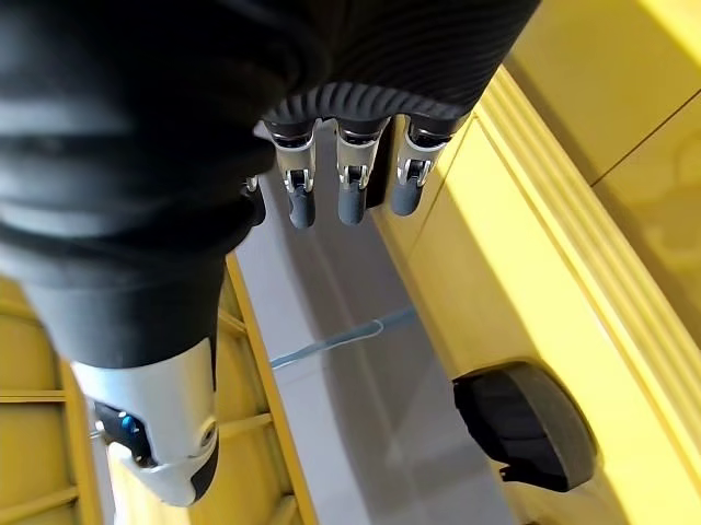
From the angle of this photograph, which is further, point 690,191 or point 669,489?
point 690,191

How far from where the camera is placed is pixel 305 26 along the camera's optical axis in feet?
0.172

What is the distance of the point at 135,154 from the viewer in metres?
0.045

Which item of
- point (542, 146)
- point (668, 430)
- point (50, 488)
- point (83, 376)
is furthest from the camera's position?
point (50, 488)

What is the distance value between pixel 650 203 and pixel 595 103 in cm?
15.6

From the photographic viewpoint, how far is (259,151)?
0.198 ft

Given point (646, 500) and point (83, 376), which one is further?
point (646, 500)

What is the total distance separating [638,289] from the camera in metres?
0.200

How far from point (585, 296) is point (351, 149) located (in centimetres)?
17.0

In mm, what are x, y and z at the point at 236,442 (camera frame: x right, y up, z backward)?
(-117, -196, -418)

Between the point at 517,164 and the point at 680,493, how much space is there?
0.212m

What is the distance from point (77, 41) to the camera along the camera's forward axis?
38 mm

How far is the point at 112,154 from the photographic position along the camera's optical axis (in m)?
0.044

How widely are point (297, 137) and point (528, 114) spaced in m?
0.190

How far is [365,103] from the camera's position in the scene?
0.293 feet

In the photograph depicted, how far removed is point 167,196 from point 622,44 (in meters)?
0.592

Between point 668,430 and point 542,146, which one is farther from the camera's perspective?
point 542,146

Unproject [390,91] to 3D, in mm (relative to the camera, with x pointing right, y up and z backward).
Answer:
(14, 47, -86)

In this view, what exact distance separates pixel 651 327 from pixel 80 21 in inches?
10.39

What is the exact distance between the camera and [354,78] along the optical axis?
0.263 feet

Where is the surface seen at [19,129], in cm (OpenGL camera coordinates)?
(-3.8, 1.8, -4.2)

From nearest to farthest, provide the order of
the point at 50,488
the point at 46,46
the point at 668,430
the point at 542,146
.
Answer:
the point at 46,46
the point at 668,430
the point at 542,146
the point at 50,488

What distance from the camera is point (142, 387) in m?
0.063
